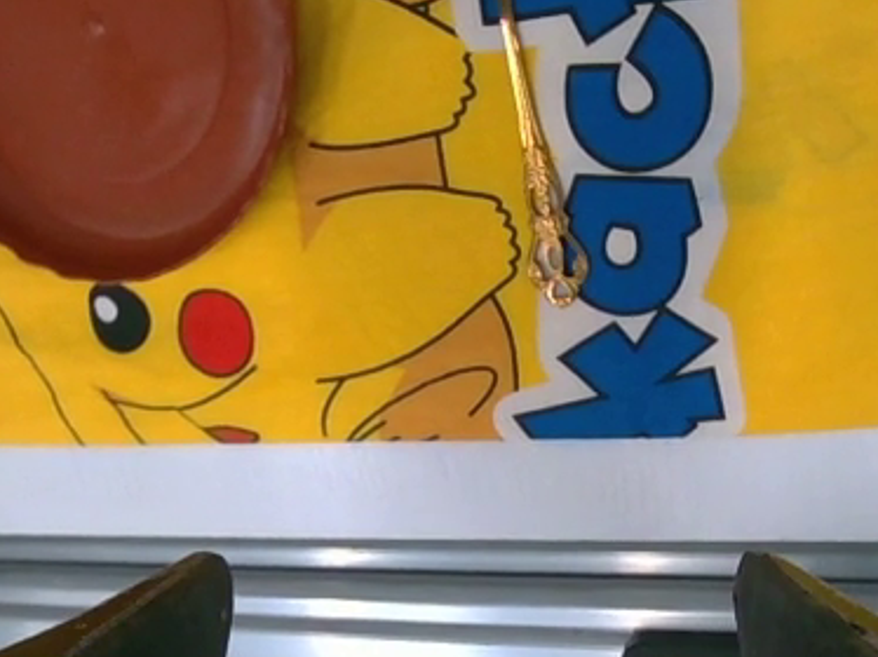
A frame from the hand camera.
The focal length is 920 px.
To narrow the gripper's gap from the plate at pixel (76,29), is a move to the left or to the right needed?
Left
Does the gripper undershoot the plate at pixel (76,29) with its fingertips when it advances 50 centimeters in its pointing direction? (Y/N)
N
